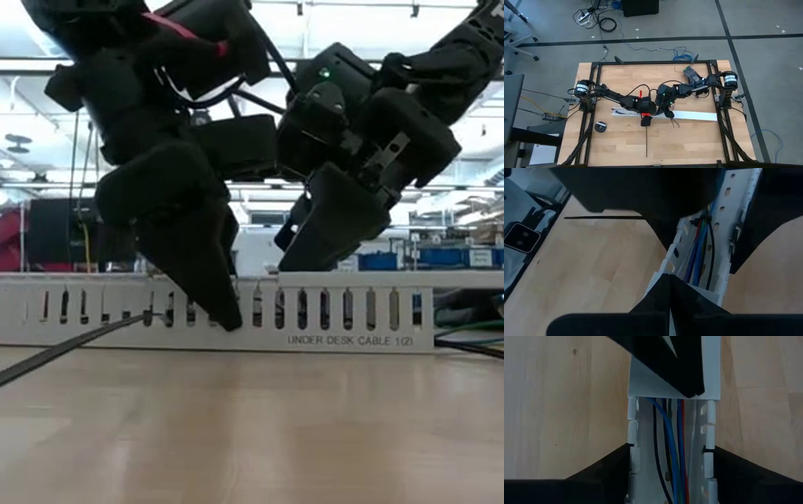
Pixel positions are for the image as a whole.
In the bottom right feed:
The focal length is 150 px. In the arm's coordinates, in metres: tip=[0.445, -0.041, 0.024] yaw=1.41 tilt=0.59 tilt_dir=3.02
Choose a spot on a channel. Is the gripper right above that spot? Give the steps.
Channel: at (632, 429)
Spot straight below the gripper: (668, 447)
Offset right in the image ≈ -0.022 m
Offset up in the image ≈ 0.009 m
Image right, in the arm's axes = (cos(yaw), sin(yaw)) = (cos(1.41), sin(1.41)) = (0.160, 0.987)
Image up, in the arm's axes = (-sin(yaw), cos(yaw)) = (-0.987, 0.160)
Move = offset right × image right + offset up × image up = -0.022 × (0.160, 0.987) + 0.009 × (-0.987, 0.160) = (-0.012, -0.020) m
Goal = tip + move = (0.445, -0.041) + (-0.012, -0.020) = (0.433, -0.061) m
Distance to move = √((-0.012)² + (-0.020)²) = 0.023 m
Lined up (within 0.02 m)? 0.023 ≥ 0.02, so no
